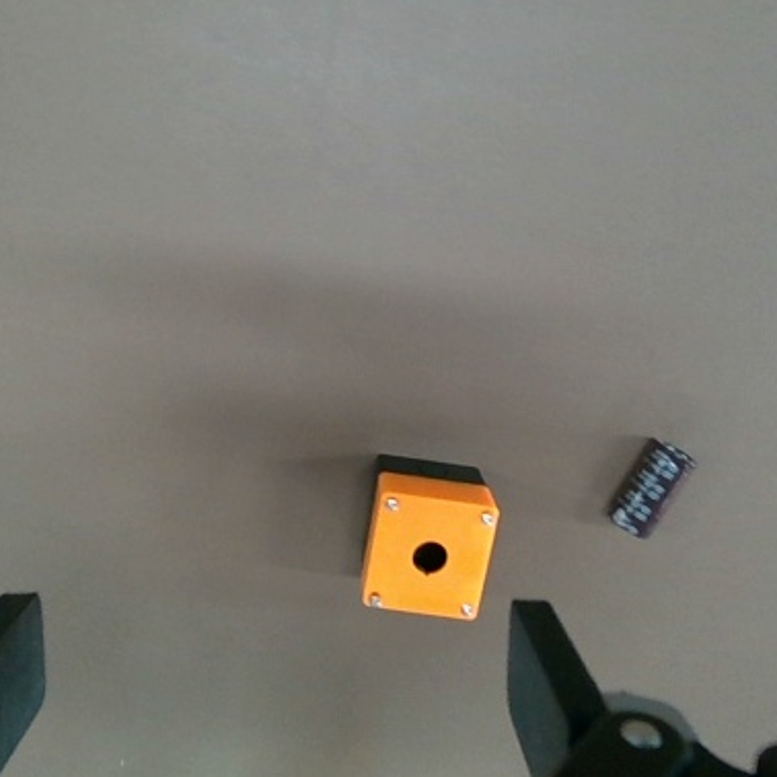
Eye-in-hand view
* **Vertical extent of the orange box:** 6.2 cm.
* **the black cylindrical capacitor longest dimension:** 6.5 cm.
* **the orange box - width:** 7.5 cm.
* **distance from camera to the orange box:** 48.4 cm.
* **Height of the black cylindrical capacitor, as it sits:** 2.7 cm.
